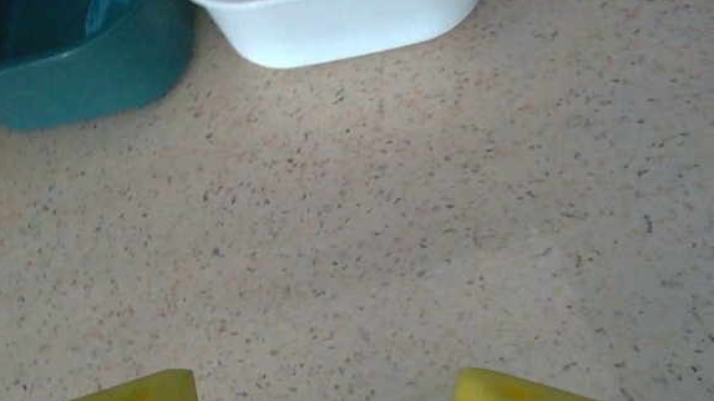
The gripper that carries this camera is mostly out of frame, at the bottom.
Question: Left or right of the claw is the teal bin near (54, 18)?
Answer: Confirmed: left.

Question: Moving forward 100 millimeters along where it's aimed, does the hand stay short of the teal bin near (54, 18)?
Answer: Yep

